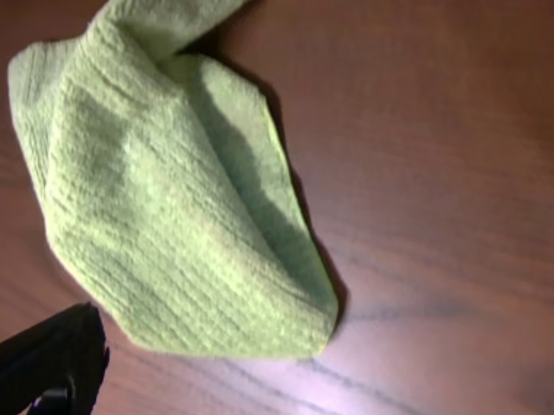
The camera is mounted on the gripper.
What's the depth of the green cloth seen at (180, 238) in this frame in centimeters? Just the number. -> 26.3
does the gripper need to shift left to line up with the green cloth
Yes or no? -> Yes
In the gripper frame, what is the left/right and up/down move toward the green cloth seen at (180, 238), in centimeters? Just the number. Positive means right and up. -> -8.2, -7.2
